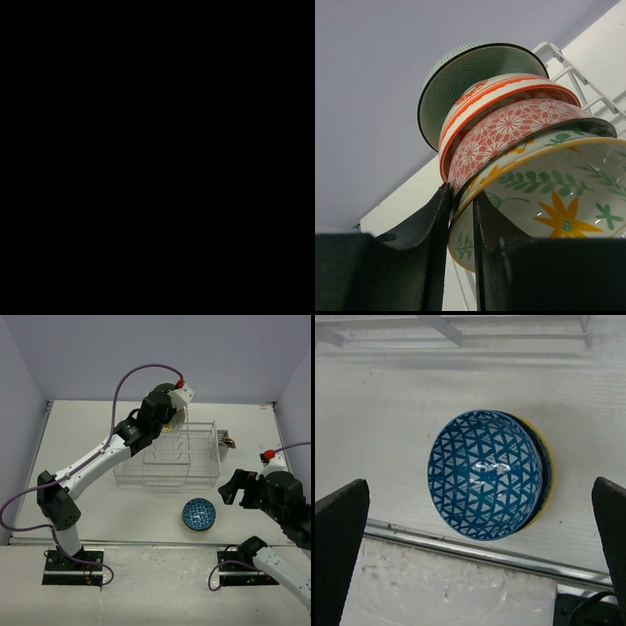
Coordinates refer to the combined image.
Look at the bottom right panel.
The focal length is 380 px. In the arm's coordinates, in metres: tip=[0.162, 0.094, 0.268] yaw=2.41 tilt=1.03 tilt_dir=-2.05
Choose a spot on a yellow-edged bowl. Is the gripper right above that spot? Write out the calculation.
Yellow-edged bowl: pixel (546, 468)
Spot straight below the gripper: (578, 472)
Gap right in the picture ≈ -0.016 m
Gap up in the picture ≈ 0.003 m
Picture right, in the arm's axes = (cos(yaw), sin(yaw)) = (cos(2.41), sin(2.41)) = (-0.744, 0.668)
Picture up, in the arm's axes = (-sin(yaw), cos(yaw)) = (-0.668, -0.744)
Move = gap right * picture right + gap up * picture up = -0.016 * (-0.744, 0.668) + 0.003 * (-0.668, -0.744) = (0.010, -0.013) m
Goal = tip + move = (0.162, 0.094) + (0.010, -0.013) = (0.172, 0.081) m
Distance to move = sqrt(0.010^2 + (-0.013)^2) = 0.016 m
Lined up (within 0.02 m)? 0.016 < 0.02, so yes
